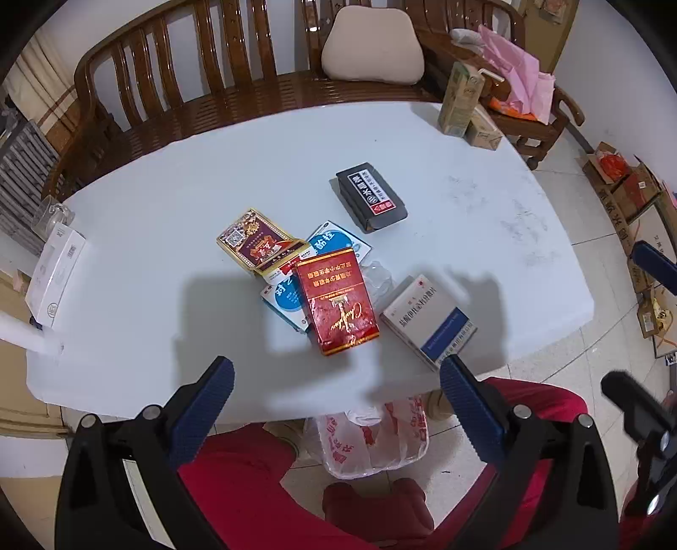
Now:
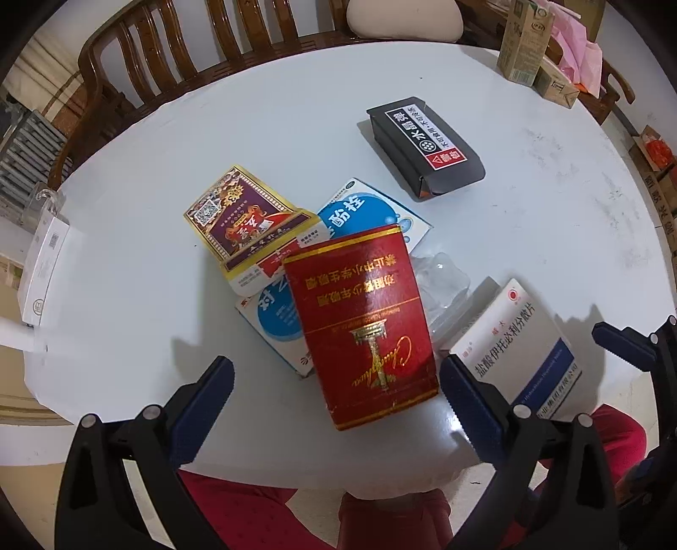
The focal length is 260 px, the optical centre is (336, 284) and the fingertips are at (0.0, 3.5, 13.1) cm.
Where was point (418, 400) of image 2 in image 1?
[368, 339]
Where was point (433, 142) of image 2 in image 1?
[376, 197]
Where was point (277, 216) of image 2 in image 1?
[284, 243]
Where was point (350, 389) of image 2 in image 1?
[330, 331]
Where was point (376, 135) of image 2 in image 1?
[341, 190]
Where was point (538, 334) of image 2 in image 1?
[439, 304]
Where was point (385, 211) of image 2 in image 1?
[345, 240]
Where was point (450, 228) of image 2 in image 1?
[384, 248]
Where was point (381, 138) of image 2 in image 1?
[344, 193]
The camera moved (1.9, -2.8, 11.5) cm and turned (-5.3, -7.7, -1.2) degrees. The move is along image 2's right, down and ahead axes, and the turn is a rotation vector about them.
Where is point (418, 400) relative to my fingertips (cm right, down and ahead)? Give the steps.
Match in image 1: (368, 339)
Lens distortion: too large to triangulate
Depth by eye ≈ 11.3 cm
Right of the camera ≈ 4.0 cm
Down from the camera ≈ 5.7 cm
From the fingertips = (right, down, depth) − fingertips = (4.0, 5.7, 11.3) − (0.0, 3.5, 13.1) = (4.0, 2.2, -1.8) cm
Would the fingertips close on that exact spot? maybe
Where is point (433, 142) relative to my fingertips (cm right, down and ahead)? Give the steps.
Match in image 1: (376, 197)
Lens distortion: too large to triangulate
Depth by eye ≈ 15.1 cm
Right of the camera ≈ 6.7 cm
Down from the camera ≈ -9.8 cm
From the fingertips = (right, down, depth) − fingertips = (6.7, -9.8, 15.1) − (0.0, 3.5, 13.1) = (6.7, -13.3, 2.0) cm
Would the fingertips close on that exact spot? no
